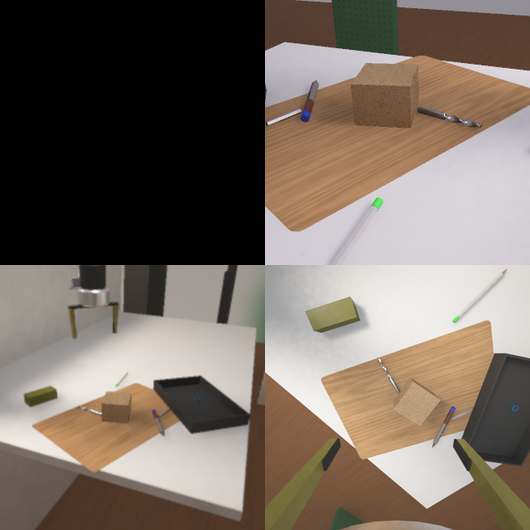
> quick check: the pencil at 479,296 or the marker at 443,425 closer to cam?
pencil
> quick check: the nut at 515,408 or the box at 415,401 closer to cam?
box
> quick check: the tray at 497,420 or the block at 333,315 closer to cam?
block
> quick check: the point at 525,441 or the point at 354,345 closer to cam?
point at 354,345
